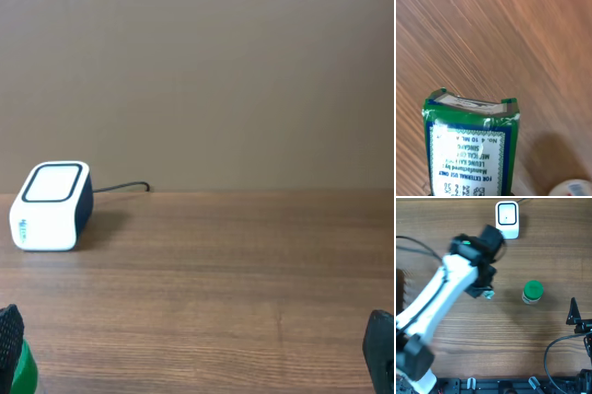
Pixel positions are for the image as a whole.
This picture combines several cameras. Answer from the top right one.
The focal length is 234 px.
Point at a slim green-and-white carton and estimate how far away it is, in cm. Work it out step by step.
Location: (471, 166)
Endpoints: (429, 170), (512, 170)
Size in pixels = 512 - 429 = 83 px
Physical size: about 2.7 cm
Depth = focal length * physical size / size in pixels = 234 * 2.7 / 83 = 7.6 cm
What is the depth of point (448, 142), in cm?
7.2
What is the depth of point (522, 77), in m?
0.238
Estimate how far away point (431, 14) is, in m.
0.217
